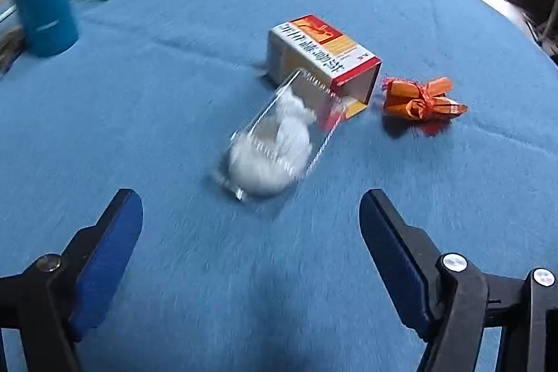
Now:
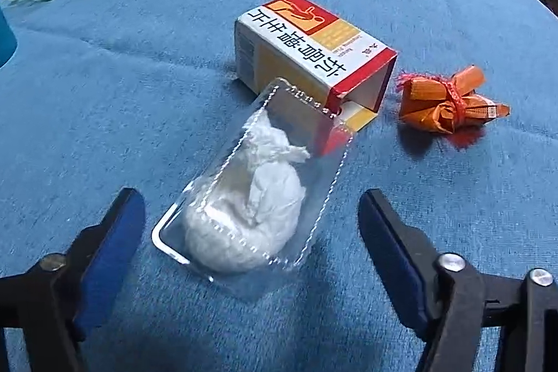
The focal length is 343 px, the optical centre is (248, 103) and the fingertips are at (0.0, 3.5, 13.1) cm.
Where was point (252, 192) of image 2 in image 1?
[279, 134]
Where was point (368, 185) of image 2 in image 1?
[356, 152]
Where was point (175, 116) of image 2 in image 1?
[216, 99]
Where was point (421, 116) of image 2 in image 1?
[398, 108]
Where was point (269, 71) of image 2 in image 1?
[292, 65]
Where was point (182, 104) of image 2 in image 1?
[222, 90]
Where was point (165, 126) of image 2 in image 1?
[209, 103]
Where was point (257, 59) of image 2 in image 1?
[283, 58]
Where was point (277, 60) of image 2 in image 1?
[298, 58]
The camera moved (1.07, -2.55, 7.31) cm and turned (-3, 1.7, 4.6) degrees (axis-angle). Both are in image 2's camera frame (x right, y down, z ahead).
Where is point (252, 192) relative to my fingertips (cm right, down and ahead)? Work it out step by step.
Match in image 1: (279, 134)
Lens distortion: small
Without the rotation = (279, 134) rotated by (3, -1.7, -4.6) degrees = (270, 114)
Disparity in y = 114 - 192 = -78 px
Pixels from centre = 114 - 103 = 11 px
Depth = (focal length * move down - pixels from centre * move ahead) / disparity = (343 * (-2.55) - 11 * 7.31) / (-78) = (-874.65 - 80.41) / (-78) = -955.06 / (-78) = 12.2 cm
Right of the camera = (x - centre x) * depth / focal length = (252 - 248) * 12.2 / 343 = 0.1 cm
Down from the camera = (y - centre y) * depth / focal length = (192 - 103) * 12.2 / 343 = 3.2 cm
Offset = (right, down, depth) - fingertips = (0.1, 3.2, 12.2) - (0.0, 3.5, 13.1) = (0.1, -0.3, -0.9) cm
If I closed now, would that point be between the fingertips? yes
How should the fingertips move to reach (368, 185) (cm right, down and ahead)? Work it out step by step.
Match in image 1: (356, 152)
Lens distortion: small
Without the rotation = (356, 152) rotated by (3, -1.7, -4.6) degrees = (347, 125)
Disparity in y = 125 - 185 = -60 px
Pixels from centre = 125 - 103 = 22 px
Depth = (focal length * move down - pixels from centre * move ahead) / disparity = (343 * (-2.55) - 22 * 7.31) / (-60) = (-874.65 - 160.82) / (-60) = -1035.47 / (-60) = 17.3 cm
Right of the camera: about 6.5 cm
Down from the camera: about 4.4 cm
Offset = (right, down, depth) - fingertips = (6.5, 4.4, 17.3) - (0.0, 3.5, 13.1) = (6.5, 0.9, 4.2) cm
If I closed now, would that point be between the fingertips? no
